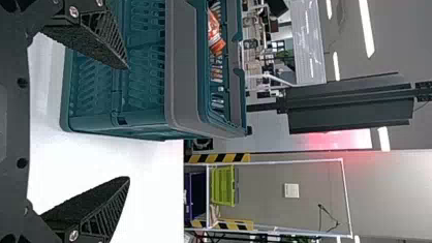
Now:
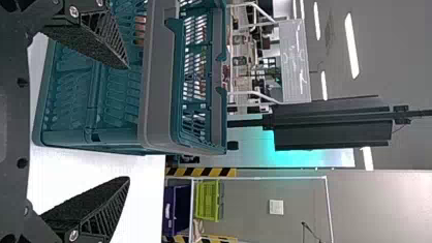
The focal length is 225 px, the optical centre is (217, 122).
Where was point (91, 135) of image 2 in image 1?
[117, 119]
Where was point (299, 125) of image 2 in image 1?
[314, 107]
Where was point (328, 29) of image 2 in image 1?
[340, 7]
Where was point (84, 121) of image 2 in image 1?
[109, 105]
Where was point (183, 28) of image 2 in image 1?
[205, 3]
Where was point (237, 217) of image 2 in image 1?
[252, 201]
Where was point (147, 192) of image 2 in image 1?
[168, 177]
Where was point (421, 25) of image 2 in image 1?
out of view
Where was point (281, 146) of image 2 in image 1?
[296, 129]
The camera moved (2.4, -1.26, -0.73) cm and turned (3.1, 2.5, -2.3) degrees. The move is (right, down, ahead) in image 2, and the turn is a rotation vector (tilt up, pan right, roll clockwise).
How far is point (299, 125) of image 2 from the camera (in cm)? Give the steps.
Same point in image 1: (314, 107)
Lens distortion: small
Corrected for the turn = (314, 107) rotated by (-3.1, -2.5, 2.3) degrees = (303, 123)
Disparity in x = 303 − 299 = 4 px, too small to triangulate
Estimated depth ≈ 146.2 cm
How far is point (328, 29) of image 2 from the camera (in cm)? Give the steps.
Same point in image 1: (340, 7)
Lens distortion: small
Corrected for the turn = (340, 7) rotated by (-3.1, -2.5, 2.3) degrees = (329, 29)
Disparity in x = 329 − 328 = 1 px, too small to triangulate
Estimated depth ≈ 493.2 cm
